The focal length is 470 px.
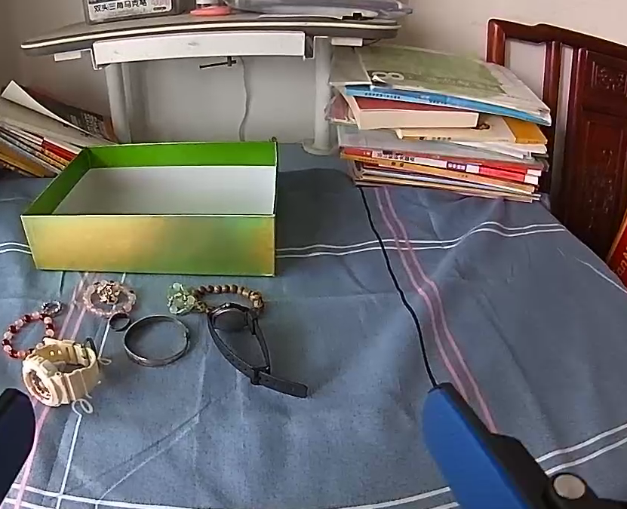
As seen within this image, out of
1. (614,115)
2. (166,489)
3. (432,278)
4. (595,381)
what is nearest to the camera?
(166,489)

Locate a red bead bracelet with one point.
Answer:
[28,334]

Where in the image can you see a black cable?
[399, 288]

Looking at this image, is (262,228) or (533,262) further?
(533,262)

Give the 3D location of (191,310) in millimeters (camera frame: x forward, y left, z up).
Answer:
(429, 116, -53)

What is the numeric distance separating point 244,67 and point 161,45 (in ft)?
1.032

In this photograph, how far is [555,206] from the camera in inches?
36.92

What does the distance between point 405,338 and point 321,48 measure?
0.492 m

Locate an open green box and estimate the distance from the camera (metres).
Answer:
(155, 241), 0.447 metres

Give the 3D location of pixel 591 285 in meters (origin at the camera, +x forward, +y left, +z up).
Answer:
(0.494, -0.343, -0.036)

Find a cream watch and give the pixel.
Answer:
(58, 369)

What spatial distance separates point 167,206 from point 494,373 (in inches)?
17.09

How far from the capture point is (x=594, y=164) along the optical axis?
87.7 centimetres

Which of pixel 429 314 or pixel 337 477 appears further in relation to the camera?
pixel 429 314

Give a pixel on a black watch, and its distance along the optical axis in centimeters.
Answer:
(249, 341), 40.1 centimeters

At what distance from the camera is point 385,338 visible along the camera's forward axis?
416 millimetres

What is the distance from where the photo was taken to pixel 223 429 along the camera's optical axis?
321mm

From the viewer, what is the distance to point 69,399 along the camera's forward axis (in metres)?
0.309

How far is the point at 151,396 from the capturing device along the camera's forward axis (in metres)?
0.340

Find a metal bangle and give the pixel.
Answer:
(158, 341)

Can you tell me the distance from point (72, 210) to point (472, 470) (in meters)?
0.563

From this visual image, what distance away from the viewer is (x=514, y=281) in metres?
0.493

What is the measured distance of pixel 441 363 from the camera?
15.45 inches
